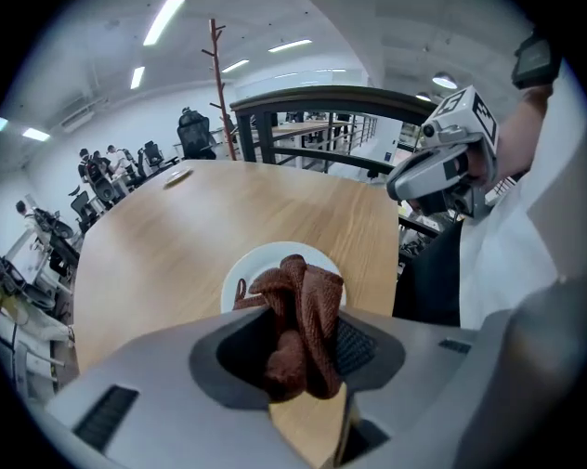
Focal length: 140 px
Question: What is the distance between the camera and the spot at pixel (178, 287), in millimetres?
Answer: About 189 millimetres.

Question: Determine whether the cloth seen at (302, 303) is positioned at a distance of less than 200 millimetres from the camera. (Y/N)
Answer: Y.

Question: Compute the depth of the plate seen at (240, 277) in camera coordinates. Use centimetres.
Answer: About 19.5 centimetres.

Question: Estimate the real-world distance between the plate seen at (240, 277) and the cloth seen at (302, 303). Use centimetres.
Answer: About 14.1 centimetres.

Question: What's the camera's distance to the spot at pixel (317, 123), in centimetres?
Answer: About 151.0 centimetres.

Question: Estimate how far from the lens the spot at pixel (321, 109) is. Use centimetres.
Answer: About 33.9 centimetres.

